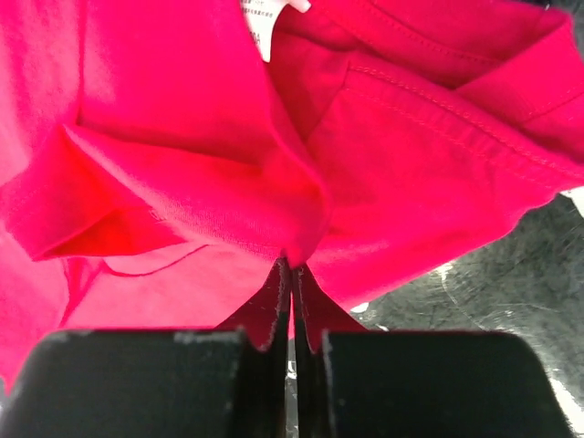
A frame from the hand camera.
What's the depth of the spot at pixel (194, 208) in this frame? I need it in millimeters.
149 mm
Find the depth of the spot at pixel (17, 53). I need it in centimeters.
16.5 cm
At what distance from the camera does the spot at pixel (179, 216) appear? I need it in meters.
0.157 m
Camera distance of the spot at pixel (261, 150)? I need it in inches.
5.7 in
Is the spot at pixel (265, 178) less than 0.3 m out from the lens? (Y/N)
Y
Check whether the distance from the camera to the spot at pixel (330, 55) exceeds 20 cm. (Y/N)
N
